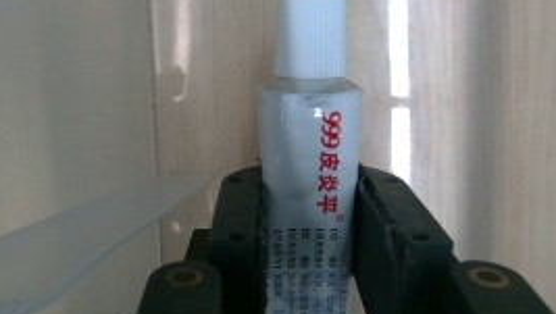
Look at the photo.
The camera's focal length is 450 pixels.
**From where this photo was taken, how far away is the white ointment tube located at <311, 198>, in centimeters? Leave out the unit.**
8.8

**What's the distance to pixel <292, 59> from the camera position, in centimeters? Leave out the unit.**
8.8

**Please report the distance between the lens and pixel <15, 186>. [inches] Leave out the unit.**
5.2

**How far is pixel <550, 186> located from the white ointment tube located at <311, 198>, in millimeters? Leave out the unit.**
82

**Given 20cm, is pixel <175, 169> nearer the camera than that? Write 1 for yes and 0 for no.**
1

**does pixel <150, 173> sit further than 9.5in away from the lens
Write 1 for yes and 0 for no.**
0

